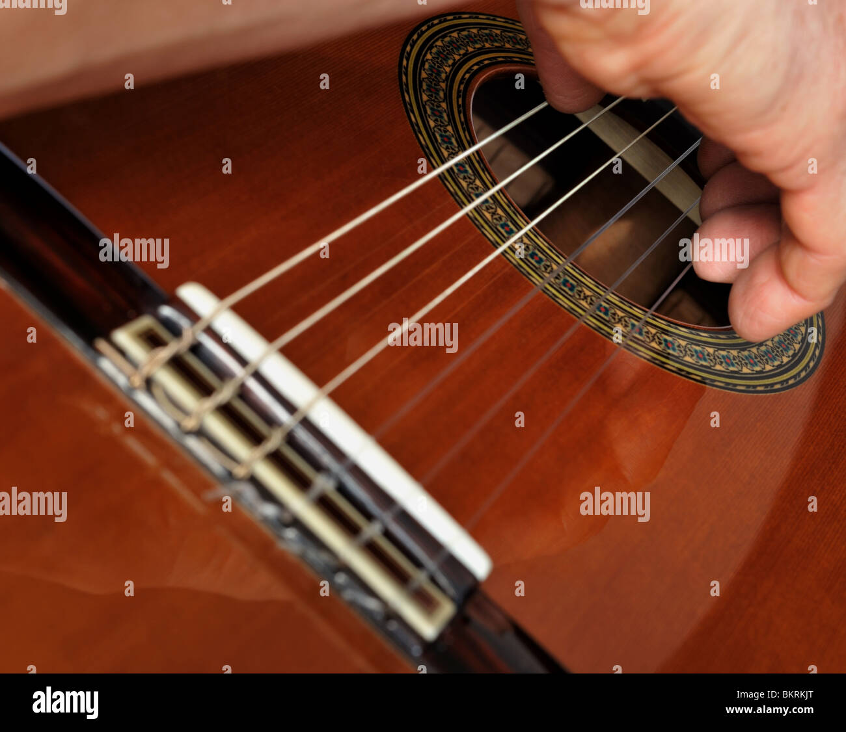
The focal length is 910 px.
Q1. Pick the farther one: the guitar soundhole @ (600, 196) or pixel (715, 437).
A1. The guitar soundhole @ (600, 196), I'd say.

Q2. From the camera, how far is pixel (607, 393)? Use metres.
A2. It's about 0.193 metres away.

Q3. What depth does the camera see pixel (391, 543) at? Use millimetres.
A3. The depth is 144 millimetres.

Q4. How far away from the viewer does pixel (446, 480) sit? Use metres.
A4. Maybe 0.162 metres.

